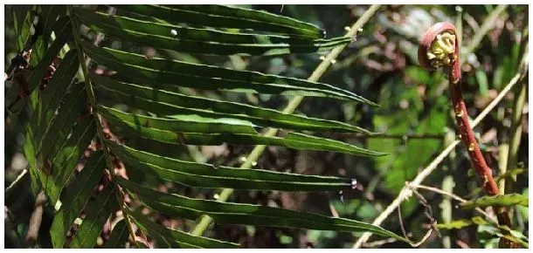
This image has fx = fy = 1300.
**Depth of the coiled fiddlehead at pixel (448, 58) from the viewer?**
The coiled fiddlehead at pixel (448, 58) has a depth from the camera of 62.2 cm.

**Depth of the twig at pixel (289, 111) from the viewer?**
The twig at pixel (289, 111) has a depth from the camera of 68.0 cm.

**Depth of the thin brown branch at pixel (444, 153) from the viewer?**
The thin brown branch at pixel (444, 153) has a depth from the camera of 71.9 cm.

